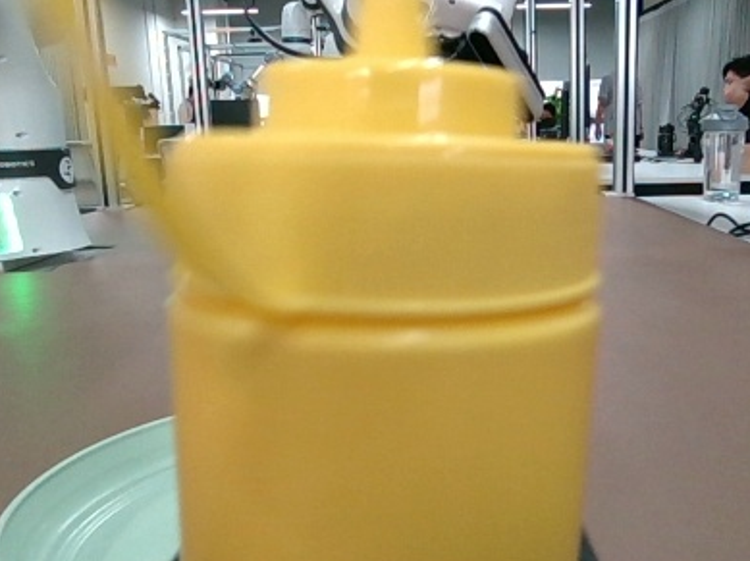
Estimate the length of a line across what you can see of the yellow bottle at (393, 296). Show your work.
Actual size: about 5.5 cm
Edge pixels: (174, 296), (592, 296)
Apparent size = 592 - 174 = 418 px
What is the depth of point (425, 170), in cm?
8.4
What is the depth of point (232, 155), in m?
0.09
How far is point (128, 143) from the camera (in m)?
0.09
